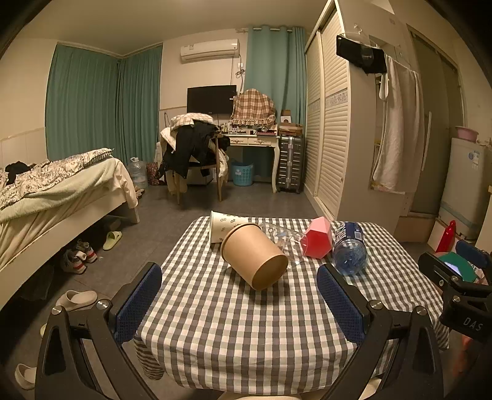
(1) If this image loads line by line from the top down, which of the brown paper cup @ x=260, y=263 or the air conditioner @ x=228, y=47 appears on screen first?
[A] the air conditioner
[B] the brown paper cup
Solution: [A]
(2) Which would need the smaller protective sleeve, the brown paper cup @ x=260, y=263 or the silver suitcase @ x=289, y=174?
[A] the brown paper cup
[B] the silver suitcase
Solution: [A]
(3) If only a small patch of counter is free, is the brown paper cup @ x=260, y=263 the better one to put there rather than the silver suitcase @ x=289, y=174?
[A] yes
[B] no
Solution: [A]
